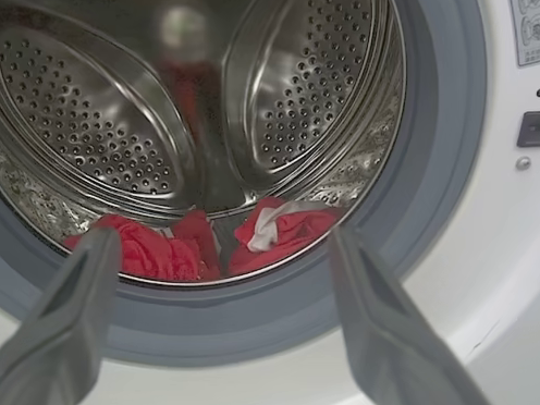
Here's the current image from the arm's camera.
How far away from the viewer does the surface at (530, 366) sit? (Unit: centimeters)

approximately 40.1 cm

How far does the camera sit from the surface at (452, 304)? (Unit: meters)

approximately 0.386 m

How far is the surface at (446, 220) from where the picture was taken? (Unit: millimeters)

approximately 358 mm

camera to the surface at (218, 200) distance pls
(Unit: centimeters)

approximately 75.3 cm

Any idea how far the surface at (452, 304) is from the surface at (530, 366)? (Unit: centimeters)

approximately 7.9 cm

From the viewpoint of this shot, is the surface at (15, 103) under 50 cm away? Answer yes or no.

no

